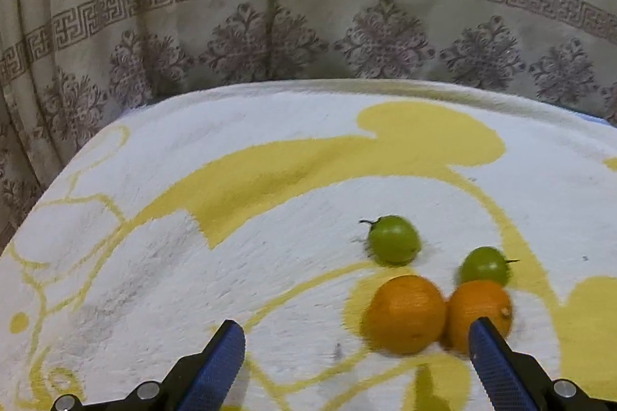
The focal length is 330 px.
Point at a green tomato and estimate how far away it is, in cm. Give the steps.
Pixel: (393, 239)
Edge pixels: (385, 216), (401, 264)
Apparent span = √((401 - 385)² + (264 - 216)²) = 51 px
Actual span ≈ 3.1 cm
Distance = focal length · actual span / apparent span = 330 · 3.1 / 51 = 20.1 cm
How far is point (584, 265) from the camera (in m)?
0.20
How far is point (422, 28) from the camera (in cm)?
38.6
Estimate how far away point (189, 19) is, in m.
0.34
